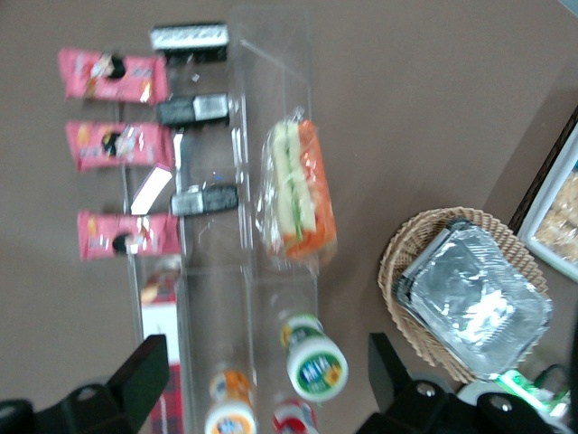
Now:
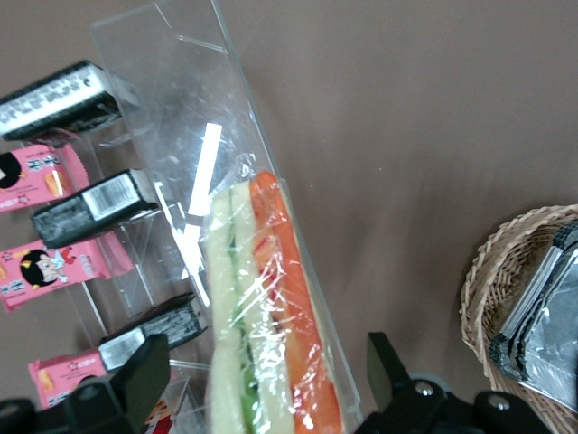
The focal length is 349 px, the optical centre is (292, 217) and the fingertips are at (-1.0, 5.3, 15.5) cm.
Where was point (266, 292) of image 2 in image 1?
[305, 175]
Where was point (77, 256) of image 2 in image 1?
[145, 145]
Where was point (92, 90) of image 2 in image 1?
[219, 41]
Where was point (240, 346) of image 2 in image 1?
[291, 191]
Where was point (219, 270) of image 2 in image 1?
[279, 160]
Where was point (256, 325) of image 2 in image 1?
[299, 185]
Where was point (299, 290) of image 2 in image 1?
[321, 178]
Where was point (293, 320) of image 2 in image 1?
[318, 188]
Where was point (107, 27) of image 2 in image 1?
[244, 10]
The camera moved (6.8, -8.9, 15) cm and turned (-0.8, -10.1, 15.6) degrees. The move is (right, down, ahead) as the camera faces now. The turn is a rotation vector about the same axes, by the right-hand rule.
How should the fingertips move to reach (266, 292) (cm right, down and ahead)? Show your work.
Match in image 1: (305, 175)
Lens distortion: small
Without the rotation = (305, 175) rotated by (0.8, 10.1, -15.6) degrees = (354, 159)
Shift in y = 159 − 292 = -133 px
Pixels from centre = 159 − 217 = -58 px
Depth = (focal length × move down − pixels from centre × move ahead) / shift = (349 × (-8.9) − (-58) × 15) / (-133) = (-3106.1 − (-870)) / (-133) = -2236.1 / (-133) = 16.8 cm
Right of the camera = (x − centre x) × depth / focal length = (266 − 292) × 16.8 / 349 = -1.3 cm
Down from the camera = (y − centre y) × depth / focal length = (292 − 217) × 16.8 / 349 = 3.6 cm
Offset = (right, down, depth) − fingertips = (-1.3, 3.6, 16.8) − (-1.0, 5.3, 15.5) = (-0.3, -1.7, 1.3) cm
If I closed now, would that point be between the fingertips? no
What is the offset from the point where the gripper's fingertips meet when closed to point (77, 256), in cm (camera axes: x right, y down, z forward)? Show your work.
Match in image 1: (145, 145)
Lens distortion: small
Without the rotation = (145, 145) rotated by (0.8, 10.1, -15.6) degrees = (199, 176)
Shift in x = 199 − 77 = 122 px
Pixels from centre = 199 − 292 = -93 px
Depth = (focal length × move right − pixels from centre × move ahead) / shift = (349 × 6.8 − (-93) × 15) / 122 = (2373.2 − (-1395)) / 122 = 3768.2 / 122 = 30.9 cm
Right of the camera ≈ -19.3 cm
Down from the camera ≈ 3.5 cm
Offset = (right, down, depth) − fingertips = (-19.3, 3.5, 30.9) − (-1.0, 5.3, 15.5) = (-18.3, -1.8, 15.4) cm
If I closed now, would that point be between the fingertips? no
